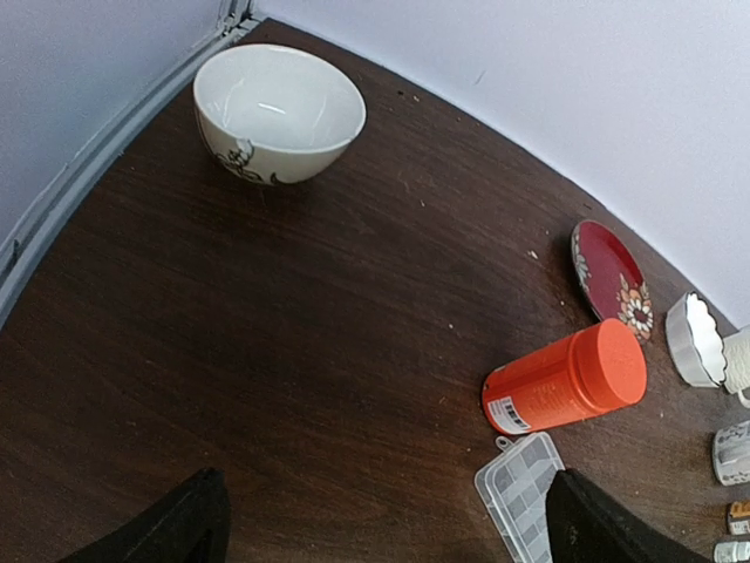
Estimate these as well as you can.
Input: Scanning the image from left to right, would you reach the cream mug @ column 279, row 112 before or after the gripper?
A) before B) after
Output: A
Input: If the dark red floral plate @ column 611, row 278 were pushed directly away from the centre of the photo, which way would it move in the image, left or right?
A) right B) left
Output: A
